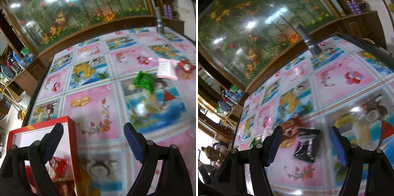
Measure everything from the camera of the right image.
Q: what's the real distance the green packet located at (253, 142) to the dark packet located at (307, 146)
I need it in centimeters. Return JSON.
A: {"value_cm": 21}
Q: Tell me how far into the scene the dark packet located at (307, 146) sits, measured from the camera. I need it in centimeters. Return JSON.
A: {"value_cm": 13}
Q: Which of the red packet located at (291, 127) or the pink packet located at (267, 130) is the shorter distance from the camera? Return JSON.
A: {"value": "red packet"}
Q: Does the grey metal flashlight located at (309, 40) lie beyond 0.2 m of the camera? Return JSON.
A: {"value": true}
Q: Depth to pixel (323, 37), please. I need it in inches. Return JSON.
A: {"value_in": 38}
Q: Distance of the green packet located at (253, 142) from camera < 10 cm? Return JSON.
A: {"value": false}
